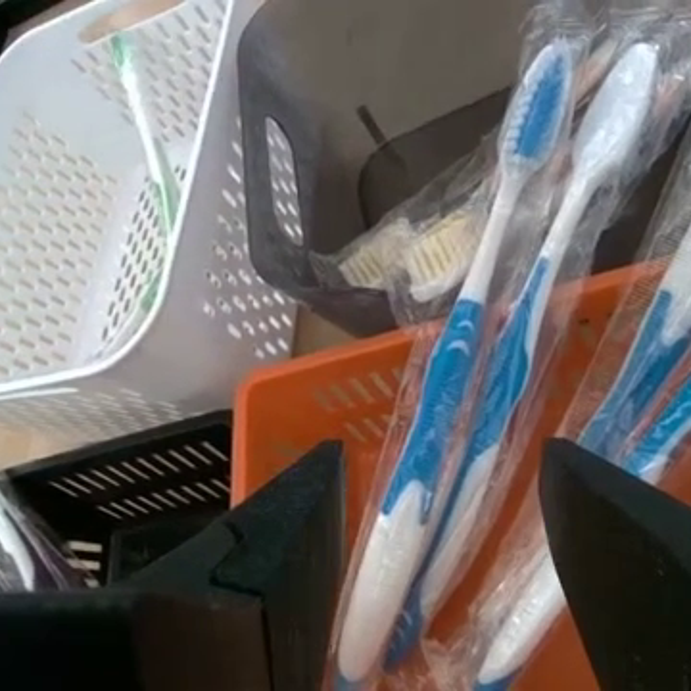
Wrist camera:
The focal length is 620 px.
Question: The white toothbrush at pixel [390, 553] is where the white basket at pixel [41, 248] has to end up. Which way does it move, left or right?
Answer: right

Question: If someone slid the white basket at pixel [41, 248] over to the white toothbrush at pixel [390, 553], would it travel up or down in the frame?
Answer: down

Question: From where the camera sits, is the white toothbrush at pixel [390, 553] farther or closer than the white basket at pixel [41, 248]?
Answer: closer

